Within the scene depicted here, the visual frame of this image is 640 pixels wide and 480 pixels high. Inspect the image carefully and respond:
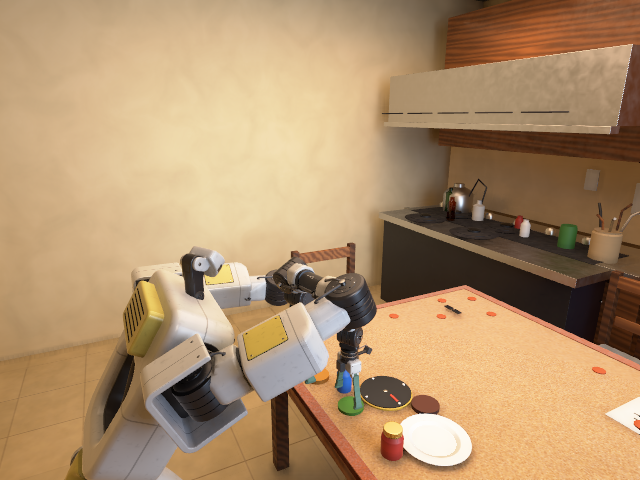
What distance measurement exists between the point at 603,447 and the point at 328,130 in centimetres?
326.5

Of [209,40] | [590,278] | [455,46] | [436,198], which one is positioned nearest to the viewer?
[590,278]

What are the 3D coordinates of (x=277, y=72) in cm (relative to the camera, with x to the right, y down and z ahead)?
(-36.9, -145.5, 367.7)

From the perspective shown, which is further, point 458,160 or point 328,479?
point 458,160

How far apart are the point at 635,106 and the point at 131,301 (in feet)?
8.62

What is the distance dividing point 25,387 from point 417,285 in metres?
3.14

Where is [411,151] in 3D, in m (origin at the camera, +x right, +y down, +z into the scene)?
(0.981, -0.949, 4.538)

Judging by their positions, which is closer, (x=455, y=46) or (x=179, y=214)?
(x=179, y=214)

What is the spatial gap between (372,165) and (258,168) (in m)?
1.23

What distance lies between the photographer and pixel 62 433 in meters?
2.53

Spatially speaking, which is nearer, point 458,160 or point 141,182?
point 141,182

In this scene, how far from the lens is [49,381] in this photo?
3.02 metres

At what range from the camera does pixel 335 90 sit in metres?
3.96

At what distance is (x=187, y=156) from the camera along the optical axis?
3.51 metres

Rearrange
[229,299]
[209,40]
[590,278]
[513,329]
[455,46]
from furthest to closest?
[455,46] > [209,40] > [590,278] > [513,329] > [229,299]

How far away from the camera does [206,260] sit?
115.5cm

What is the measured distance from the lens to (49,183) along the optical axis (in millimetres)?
3121

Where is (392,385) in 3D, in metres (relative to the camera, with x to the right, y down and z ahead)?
(0.290, 0.582, 1.694)

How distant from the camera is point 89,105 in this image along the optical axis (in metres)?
3.11

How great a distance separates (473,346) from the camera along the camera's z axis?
201.9cm

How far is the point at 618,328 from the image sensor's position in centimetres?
266.1

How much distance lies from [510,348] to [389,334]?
1.861ft

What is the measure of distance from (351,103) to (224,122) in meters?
1.26
